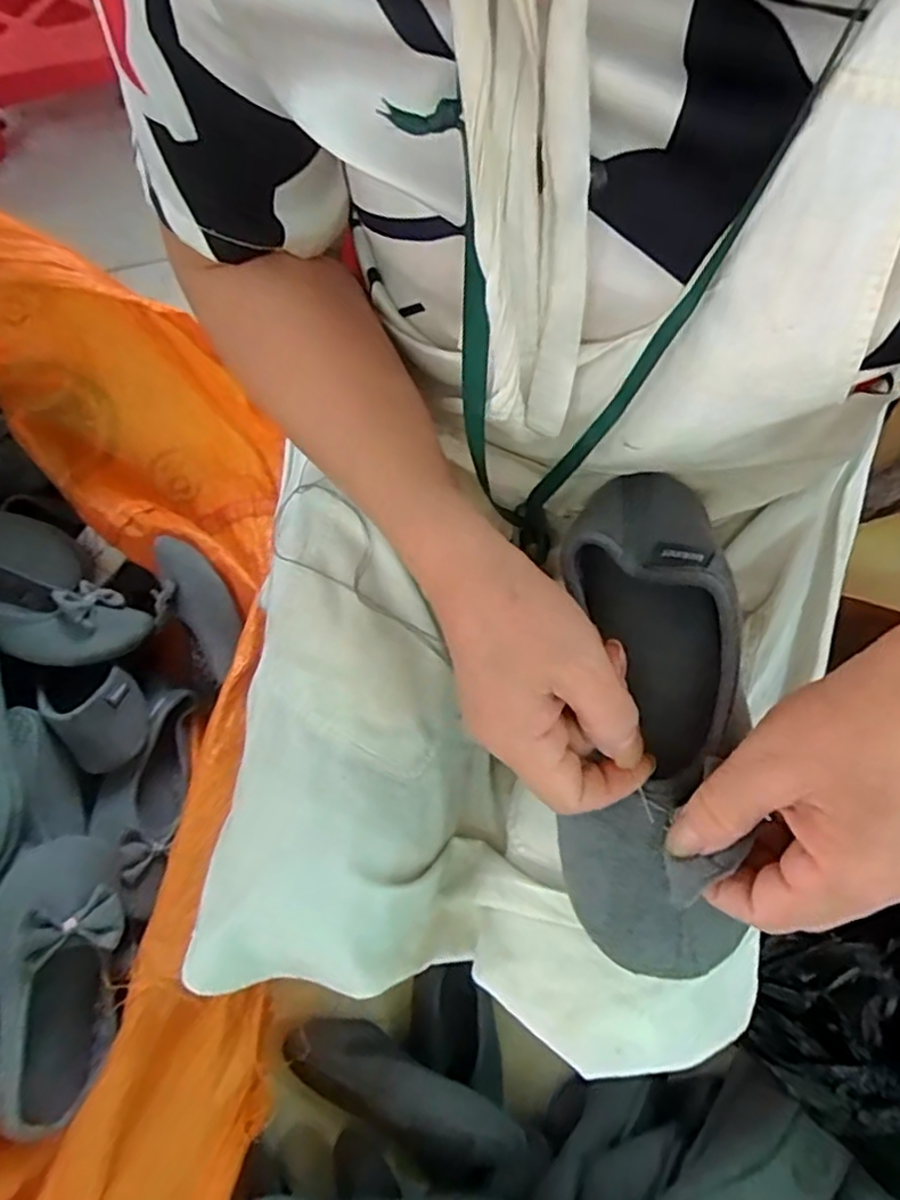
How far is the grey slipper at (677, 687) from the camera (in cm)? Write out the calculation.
Opposite edges: (654, 474), (654, 978)
Real size across the view ≈ 24.1 cm
Apparent size = 978 − 474 = 504 px
Focal length ≈ 680 px
Distance = focal length × real size ÷ apparent size = 680 × 24.1 ÷ 504 = 32.5 cm
